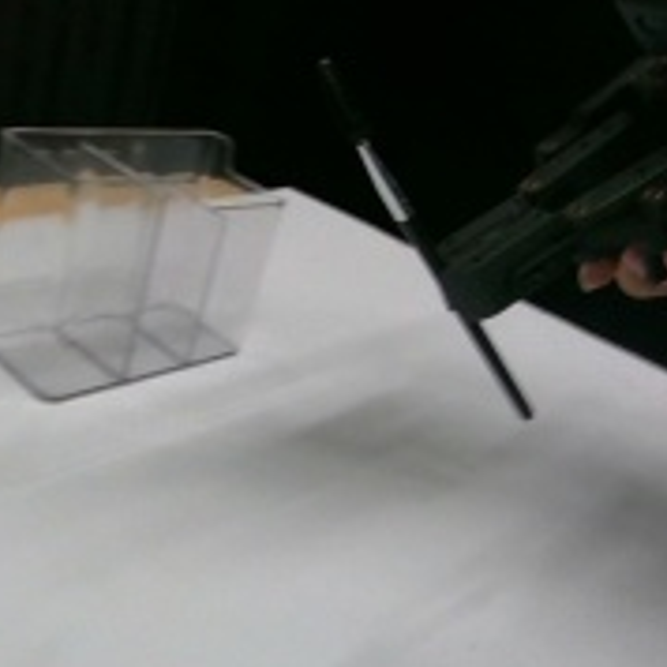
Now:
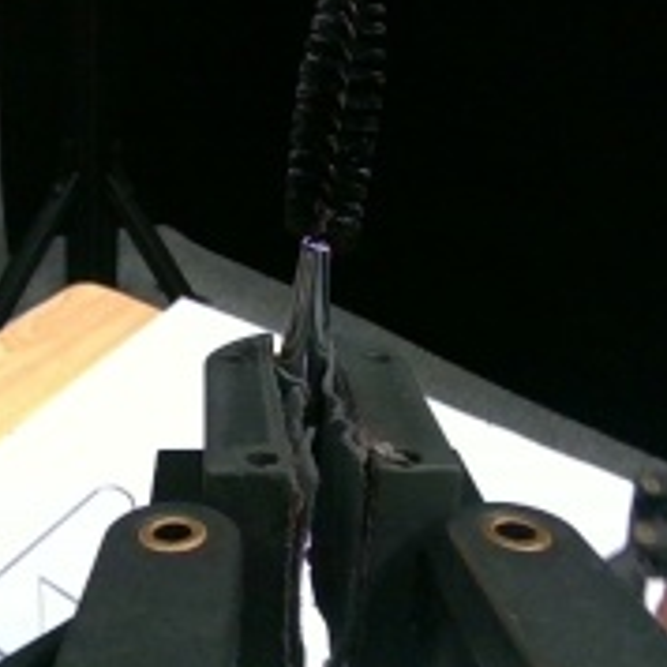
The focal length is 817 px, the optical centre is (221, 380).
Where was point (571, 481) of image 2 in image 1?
[612, 352]
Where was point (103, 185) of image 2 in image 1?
hidden
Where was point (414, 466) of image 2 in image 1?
on the gripper
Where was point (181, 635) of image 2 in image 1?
on the gripper
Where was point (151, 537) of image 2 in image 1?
on the gripper
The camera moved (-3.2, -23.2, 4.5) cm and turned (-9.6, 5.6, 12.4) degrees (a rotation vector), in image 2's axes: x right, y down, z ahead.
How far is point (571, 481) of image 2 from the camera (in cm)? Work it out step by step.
In image 1: (612, 352)
Lens distortion: small
Without the rotation = (612, 352) rotated by (9.6, -5.6, -12.4) degrees = (498, 143)
Shift in y = 143 - 481 = -338 px
Pixels from centre = 143 - 380 = -237 px
Depth = (focal length * move down - pixels from centre * move ahead) / shift = (817 * (-23.2) - (-237) * 4.5) / (-338) = (-18954.4 - (-1066.5)) / (-338) = -17887.9 / (-338) = 52.9 cm
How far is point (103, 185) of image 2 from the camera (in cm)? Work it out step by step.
In image 1: hidden, so can't triangulate
Depth by eye ~ 150.5 cm
